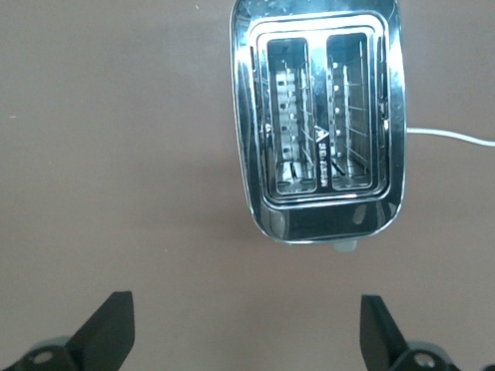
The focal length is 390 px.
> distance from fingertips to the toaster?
about 22.2 cm
